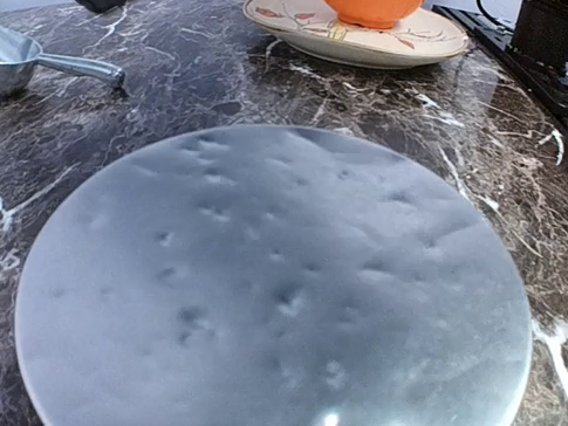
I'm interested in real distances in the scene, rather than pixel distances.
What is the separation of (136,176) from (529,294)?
15.3cm

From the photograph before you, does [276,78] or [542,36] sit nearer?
[276,78]

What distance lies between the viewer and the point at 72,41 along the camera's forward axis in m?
0.314

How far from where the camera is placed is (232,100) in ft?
0.772

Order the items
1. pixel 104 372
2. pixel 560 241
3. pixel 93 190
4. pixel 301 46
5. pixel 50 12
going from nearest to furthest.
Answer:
1. pixel 104 372
2. pixel 93 190
3. pixel 560 241
4. pixel 301 46
5. pixel 50 12

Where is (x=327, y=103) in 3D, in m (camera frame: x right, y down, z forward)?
(0.027, -0.067, 0.239)

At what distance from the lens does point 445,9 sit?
491mm

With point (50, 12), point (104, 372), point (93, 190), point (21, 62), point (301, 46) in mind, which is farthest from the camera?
point (50, 12)

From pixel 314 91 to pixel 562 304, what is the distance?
0.620 ft

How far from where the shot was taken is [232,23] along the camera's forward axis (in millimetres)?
349

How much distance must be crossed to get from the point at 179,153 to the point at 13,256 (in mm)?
110

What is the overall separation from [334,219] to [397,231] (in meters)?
0.011

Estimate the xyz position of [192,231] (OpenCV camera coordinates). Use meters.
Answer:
(-0.014, 0.003, 0.063)

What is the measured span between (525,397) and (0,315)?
0.186 meters

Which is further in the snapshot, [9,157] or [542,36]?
[542,36]

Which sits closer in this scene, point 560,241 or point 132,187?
point 132,187

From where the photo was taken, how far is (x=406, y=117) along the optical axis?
0.237 metres

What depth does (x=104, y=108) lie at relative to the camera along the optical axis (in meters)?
0.222

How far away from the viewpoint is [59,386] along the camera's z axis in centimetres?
4.2

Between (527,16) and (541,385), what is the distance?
0.340m

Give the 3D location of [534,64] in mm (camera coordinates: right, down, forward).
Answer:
(241, -138, 315)

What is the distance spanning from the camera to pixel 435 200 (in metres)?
0.072

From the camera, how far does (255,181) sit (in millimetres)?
72
